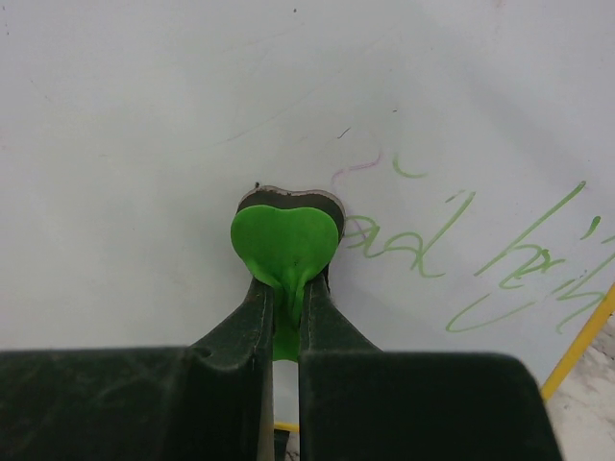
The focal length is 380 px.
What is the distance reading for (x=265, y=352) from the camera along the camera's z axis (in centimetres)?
7.1

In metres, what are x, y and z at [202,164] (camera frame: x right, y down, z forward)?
(-0.038, -0.024, 0.134)

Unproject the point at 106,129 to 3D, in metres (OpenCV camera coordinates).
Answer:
(-0.068, -0.035, 0.125)

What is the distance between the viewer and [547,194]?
126 mm

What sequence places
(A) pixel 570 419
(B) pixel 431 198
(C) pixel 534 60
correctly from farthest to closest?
(A) pixel 570 419 > (B) pixel 431 198 > (C) pixel 534 60

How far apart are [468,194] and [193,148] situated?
0.095 meters

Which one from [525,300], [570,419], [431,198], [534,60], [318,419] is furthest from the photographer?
[570,419]

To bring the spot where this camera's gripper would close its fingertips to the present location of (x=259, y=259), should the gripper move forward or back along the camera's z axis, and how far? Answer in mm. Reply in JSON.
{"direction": "back", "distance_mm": 25}

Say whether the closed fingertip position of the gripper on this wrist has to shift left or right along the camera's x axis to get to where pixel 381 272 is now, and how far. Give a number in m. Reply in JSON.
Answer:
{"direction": "right", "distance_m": 0.034}

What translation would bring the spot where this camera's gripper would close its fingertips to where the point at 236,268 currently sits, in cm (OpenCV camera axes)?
(-2.5, -0.5, 0.9)

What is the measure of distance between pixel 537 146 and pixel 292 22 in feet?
0.277

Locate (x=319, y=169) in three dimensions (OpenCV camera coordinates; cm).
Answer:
(0.3, -2.1, 12.8)

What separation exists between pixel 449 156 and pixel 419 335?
8.0 centimetres

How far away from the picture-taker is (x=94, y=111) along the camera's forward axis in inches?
4.81

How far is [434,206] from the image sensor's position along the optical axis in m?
0.131

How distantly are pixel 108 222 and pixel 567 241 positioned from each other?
0.563 ft

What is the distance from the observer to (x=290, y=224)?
0.118 meters

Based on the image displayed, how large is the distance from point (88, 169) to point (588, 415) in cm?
30.0

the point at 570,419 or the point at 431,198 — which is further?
the point at 570,419

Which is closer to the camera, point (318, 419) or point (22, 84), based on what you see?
point (318, 419)

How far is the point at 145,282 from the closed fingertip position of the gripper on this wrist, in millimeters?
65

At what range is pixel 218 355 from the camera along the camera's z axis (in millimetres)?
69

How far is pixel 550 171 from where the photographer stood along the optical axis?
12.2cm

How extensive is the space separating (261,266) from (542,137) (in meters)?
0.098

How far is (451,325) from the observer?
15.8 cm

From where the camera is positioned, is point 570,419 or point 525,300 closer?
point 525,300

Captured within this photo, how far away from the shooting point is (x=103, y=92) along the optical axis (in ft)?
0.388
